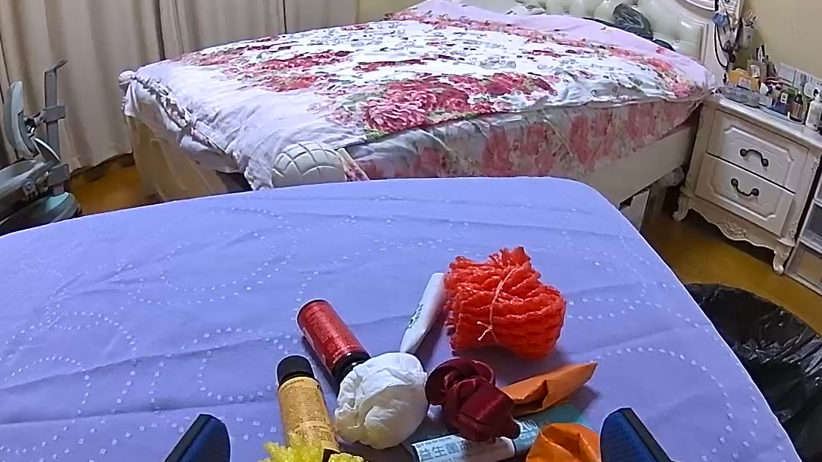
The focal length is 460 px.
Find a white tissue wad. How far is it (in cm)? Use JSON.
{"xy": [379, 401], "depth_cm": 19.0}
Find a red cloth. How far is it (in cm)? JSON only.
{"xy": [475, 408], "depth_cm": 17.7}
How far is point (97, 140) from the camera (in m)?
2.121
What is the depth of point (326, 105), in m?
0.631
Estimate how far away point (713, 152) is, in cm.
141.6
